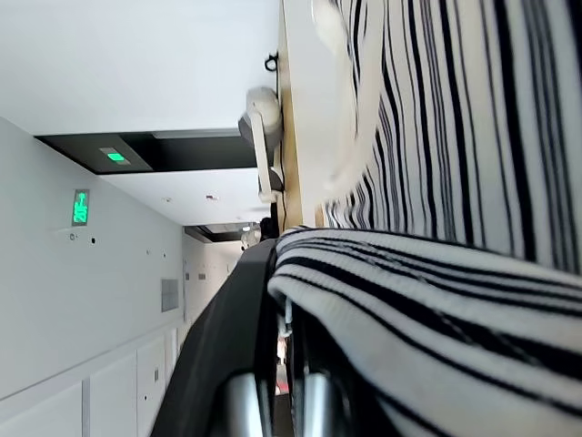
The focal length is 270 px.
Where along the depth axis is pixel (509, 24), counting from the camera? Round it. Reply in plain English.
From the viewpoint of this photo, pixel (509, 24) is 7 cm away.
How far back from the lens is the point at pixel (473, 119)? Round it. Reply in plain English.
The point at pixel (473, 119) lies at roughly 8 cm from the camera.
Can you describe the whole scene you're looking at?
White fabric with black stripes fills much of the right side of the view, with part of it bunched up at your dark gripper. On the left, the view is tilted and shows a pale indoor space with white walls, a recessed dark strip and green lit signs.
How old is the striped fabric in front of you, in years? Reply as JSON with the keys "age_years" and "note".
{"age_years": null, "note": "The fabric's age can't be told from the photo."}
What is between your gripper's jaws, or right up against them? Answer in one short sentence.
A fold of striped fabric is at your gripper's jaws.
